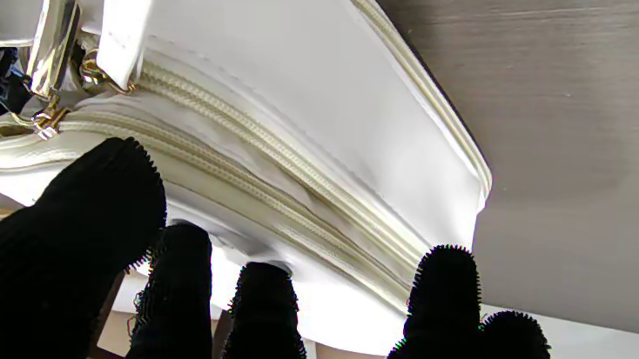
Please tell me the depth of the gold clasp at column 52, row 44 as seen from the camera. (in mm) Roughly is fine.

Approx. 119 mm

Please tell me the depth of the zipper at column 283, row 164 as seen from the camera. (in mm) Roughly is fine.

Approx. 150 mm

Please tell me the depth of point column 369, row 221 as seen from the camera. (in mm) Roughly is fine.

Approx. 179 mm

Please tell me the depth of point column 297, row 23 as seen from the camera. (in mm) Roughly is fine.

Approx. 152 mm

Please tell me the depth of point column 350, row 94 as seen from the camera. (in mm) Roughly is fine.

Approx. 170 mm

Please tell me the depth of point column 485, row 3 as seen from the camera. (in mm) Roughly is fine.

Approx. 172 mm

